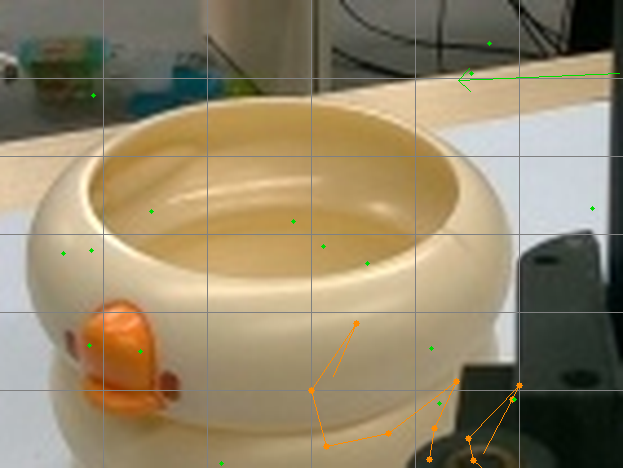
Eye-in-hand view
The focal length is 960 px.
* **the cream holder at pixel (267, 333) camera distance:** 17.7 cm
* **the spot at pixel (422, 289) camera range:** 18.8 cm
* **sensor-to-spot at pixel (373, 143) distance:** 24.4 cm
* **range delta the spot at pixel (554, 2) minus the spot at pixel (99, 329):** 169.3 cm
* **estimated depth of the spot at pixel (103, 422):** 20.3 cm
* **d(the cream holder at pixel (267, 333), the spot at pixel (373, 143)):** 8.1 cm
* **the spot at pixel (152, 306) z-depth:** 18.1 cm
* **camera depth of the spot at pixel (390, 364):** 18.6 cm
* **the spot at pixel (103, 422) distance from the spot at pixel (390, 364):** 5.9 cm
